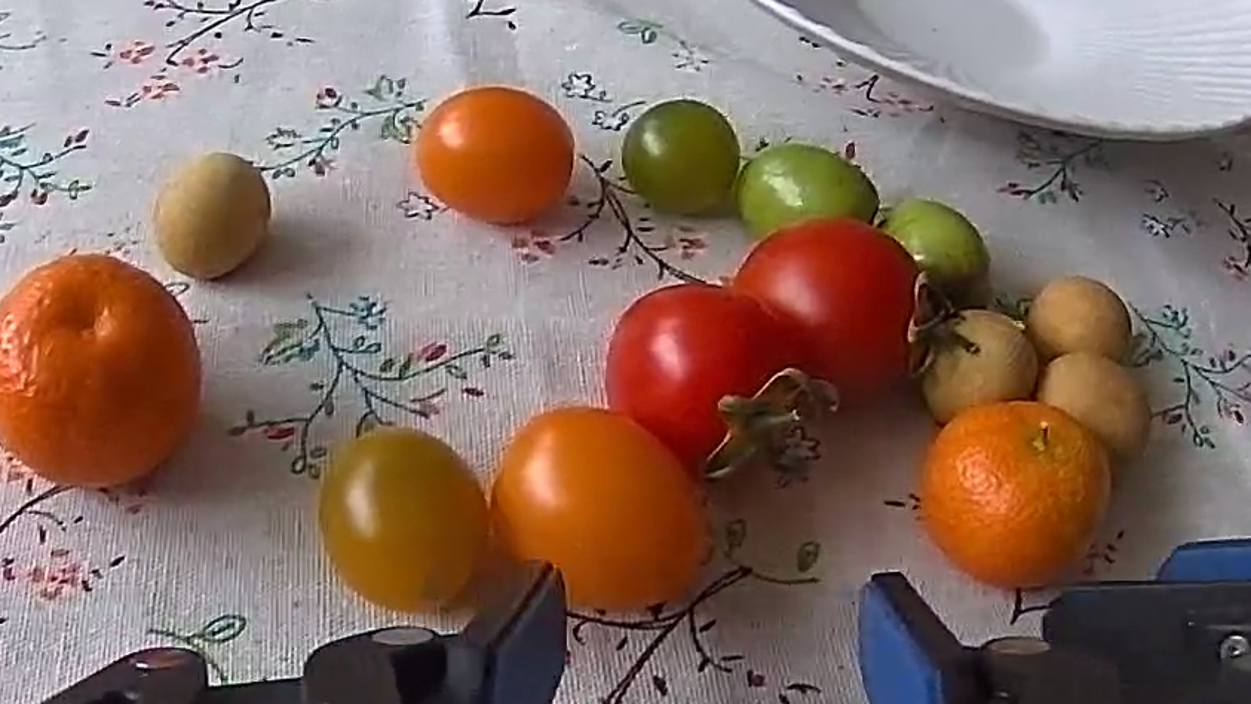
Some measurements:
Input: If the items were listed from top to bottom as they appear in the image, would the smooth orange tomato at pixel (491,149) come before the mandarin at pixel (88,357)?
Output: yes
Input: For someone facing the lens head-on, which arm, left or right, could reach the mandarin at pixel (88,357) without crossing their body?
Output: right
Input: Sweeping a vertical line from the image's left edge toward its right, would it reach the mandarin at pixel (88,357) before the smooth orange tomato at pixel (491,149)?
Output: yes
